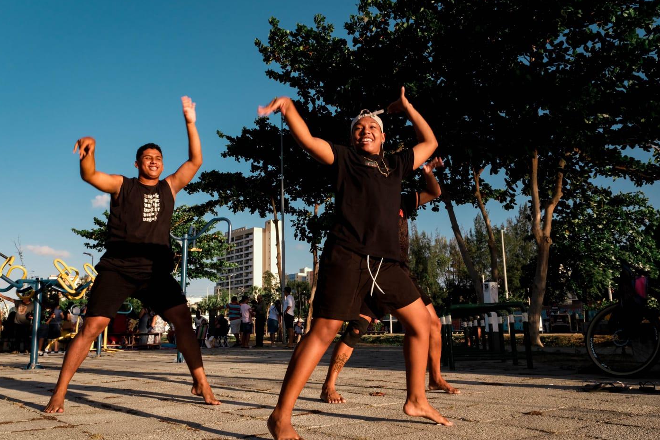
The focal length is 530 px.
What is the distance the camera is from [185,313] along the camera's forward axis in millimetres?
4156

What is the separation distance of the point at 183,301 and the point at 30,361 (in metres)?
5.77

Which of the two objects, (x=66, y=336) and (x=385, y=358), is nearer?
(x=385, y=358)

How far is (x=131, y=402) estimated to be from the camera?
414 cm

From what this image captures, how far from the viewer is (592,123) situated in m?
12.0

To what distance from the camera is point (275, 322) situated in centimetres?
2075

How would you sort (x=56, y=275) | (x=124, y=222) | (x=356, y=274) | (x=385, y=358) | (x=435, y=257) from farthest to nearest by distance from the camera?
(x=435, y=257)
(x=56, y=275)
(x=385, y=358)
(x=124, y=222)
(x=356, y=274)

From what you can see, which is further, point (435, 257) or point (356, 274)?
point (435, 257)

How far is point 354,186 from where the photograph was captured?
117 inches

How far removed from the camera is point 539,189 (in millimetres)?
14848

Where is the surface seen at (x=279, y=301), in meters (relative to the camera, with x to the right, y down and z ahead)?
(-2.17, 3.48, 22.46)

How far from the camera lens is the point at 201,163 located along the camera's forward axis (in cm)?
426

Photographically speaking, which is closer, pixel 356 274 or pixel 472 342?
pixel 356 274

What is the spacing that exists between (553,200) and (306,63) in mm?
8595

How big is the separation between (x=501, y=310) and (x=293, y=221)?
1418cm

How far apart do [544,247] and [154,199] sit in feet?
36.6

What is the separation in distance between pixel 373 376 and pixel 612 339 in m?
2.62

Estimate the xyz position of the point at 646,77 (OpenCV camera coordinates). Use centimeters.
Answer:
(683, -306, 1143)

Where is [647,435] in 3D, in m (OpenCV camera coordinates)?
(1.63, 1.11, 2.70)

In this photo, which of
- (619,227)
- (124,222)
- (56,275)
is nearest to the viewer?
(124,222)

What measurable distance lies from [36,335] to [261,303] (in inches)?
484

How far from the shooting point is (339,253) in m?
2.84

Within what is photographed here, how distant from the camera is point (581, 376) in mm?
5730
